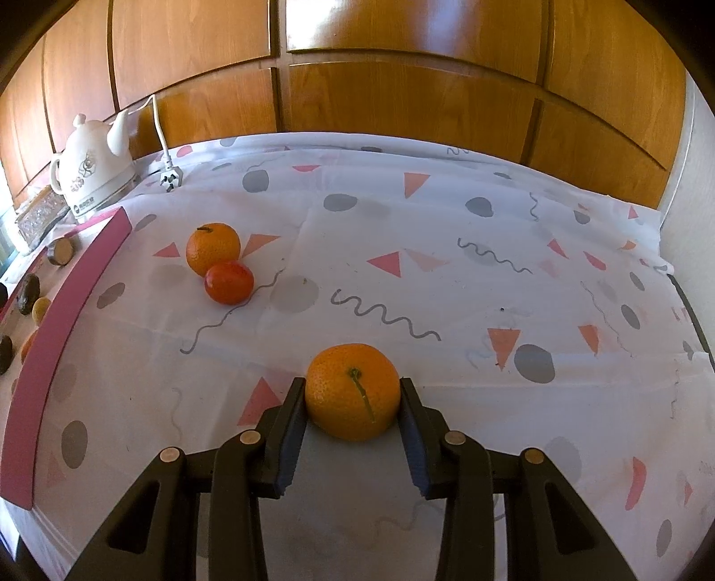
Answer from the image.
(1) If the robot clears objects from left to right in the image, which does it pick first, the small red tomato near (227, 281) or the orange near (351, 382)?
A) the small red tomato
B) the orange
Solution: A
(2) With columns numbered from the left edge, is the column shift that would bring the small red tomato near (227, 281) to the centre negative or positive?
A) positive
B) negative
Solution: A
(3) Is the claim 'the orange near (351, 382) is nearer the camera than the small red tomato near (227, 281)' false?
A) no
B) yes
Solution: A
(4) If the gripper always grabs whichever remaining object is closest to the camera, would it grab the small red tomato near (227, 281) earlier than the orange near (351, 382)?
A) no
B) yes
Solution: A
(5) Trimming the image upward from its lower edge, which of the orange near (351, 382) or the small red tomato near (227, 281) is the first to be trimmed off?
A) the orange
B) the small red tomato
Solution: A
